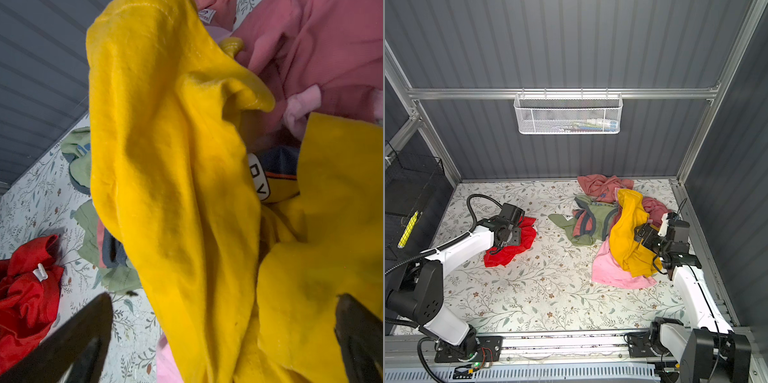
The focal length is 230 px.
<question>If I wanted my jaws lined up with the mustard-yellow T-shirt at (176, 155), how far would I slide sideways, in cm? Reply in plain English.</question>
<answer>Looks like 3.0 cm to the left.</answer>
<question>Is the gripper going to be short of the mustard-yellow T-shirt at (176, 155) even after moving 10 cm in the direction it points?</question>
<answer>no</answer>
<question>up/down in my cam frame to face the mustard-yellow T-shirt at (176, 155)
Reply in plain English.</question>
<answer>Nudge it up.</answer>
